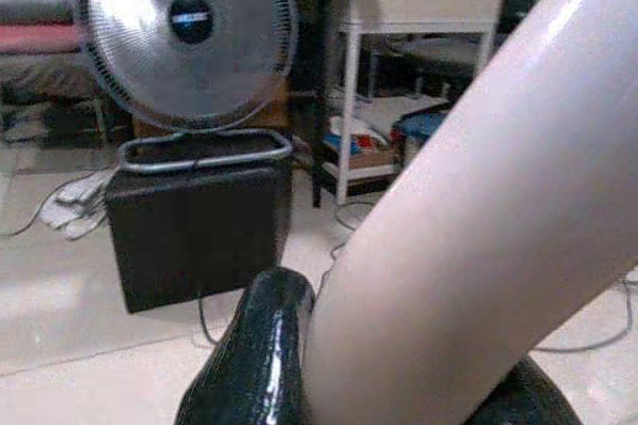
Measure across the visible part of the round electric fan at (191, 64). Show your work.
True size ≈ 38.9 cm
Endpoints: (91, 64), (291, 64)
Size in pixels = 291 − 91 = 200 px
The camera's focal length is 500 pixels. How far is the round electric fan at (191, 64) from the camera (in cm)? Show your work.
Depth = focal length × true size / size in pixels = 500 × 38.9 / 200 = 97.2 cm
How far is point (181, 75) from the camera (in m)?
0.982
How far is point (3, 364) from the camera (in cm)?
94.2
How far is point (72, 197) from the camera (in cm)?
139.2
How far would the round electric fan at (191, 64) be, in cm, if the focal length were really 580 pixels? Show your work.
Depth = focal length × true size / size in pixels = 580 × 38.9 / 200 = 112.8 cm
